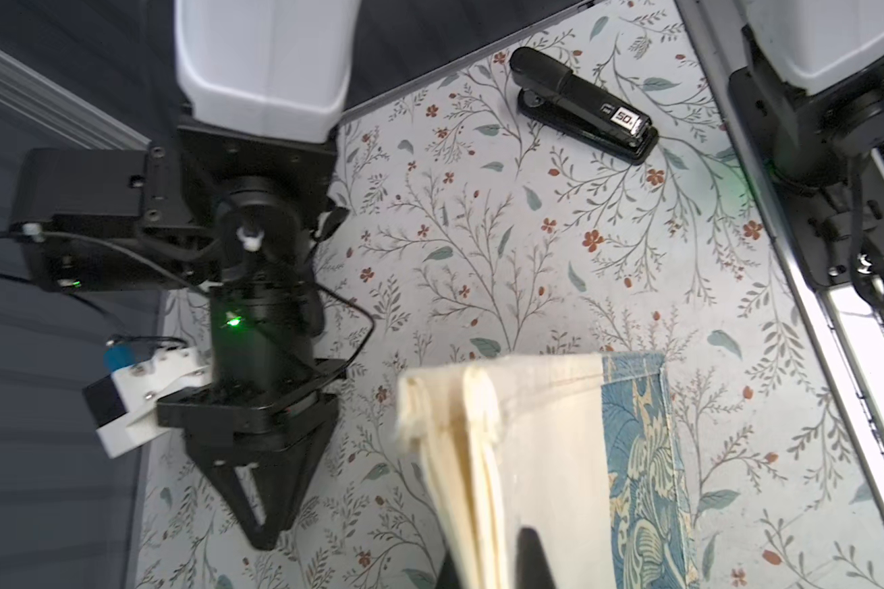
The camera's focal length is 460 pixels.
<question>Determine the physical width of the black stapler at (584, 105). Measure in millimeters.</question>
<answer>around 56 millimeters</answer>
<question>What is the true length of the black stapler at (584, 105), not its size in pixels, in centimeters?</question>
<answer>around 15.3 centimeters</answer>
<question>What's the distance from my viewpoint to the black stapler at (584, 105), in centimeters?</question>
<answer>around 41.4 centimeters</answer>
